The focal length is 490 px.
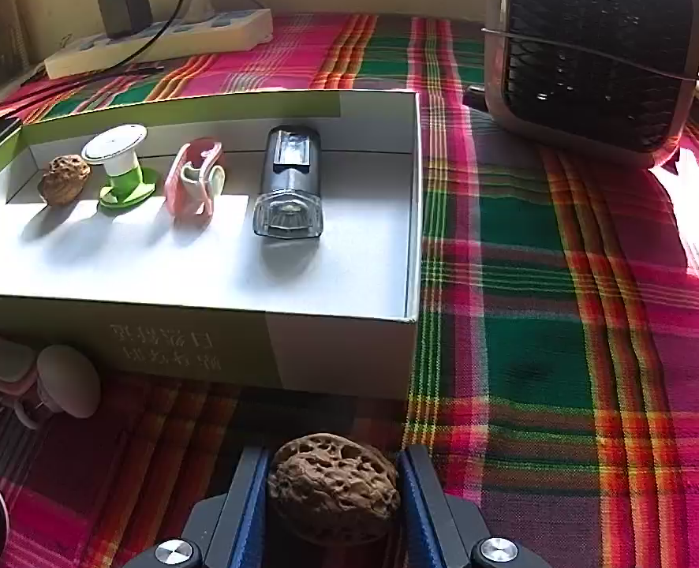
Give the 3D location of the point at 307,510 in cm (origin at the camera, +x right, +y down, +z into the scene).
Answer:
(-0.9, 4.8, 9.6)

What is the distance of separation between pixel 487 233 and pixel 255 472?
140 millimetres

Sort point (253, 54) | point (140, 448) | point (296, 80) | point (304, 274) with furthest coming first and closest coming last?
point (253, 54), point (296, 80), point (304, 274), point (140, 448)

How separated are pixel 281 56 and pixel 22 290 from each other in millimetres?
293

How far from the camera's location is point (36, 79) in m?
0.462

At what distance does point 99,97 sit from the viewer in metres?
0.358

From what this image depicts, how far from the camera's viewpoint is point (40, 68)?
497 mm

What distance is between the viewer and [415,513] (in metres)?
0.090

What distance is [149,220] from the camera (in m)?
0.212

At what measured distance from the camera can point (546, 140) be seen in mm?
246

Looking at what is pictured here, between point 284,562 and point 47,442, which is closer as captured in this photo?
point 284,562

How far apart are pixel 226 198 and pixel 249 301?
2.71 inches

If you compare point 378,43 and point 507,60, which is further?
point 378,43

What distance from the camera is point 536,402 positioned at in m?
0.139

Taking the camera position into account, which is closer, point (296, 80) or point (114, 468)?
point (114, 468)

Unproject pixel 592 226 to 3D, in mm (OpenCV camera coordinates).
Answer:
(110, -28, 201)

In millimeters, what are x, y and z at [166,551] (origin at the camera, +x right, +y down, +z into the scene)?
(-32, 47, 72)

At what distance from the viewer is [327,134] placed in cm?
23.6

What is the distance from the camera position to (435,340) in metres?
0.158

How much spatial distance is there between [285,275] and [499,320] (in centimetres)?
7.9

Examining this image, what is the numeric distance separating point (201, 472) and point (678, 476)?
0.478ft

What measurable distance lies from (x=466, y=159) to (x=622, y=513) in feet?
0.601

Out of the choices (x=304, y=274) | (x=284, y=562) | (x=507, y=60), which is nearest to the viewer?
(x=284, y=562)
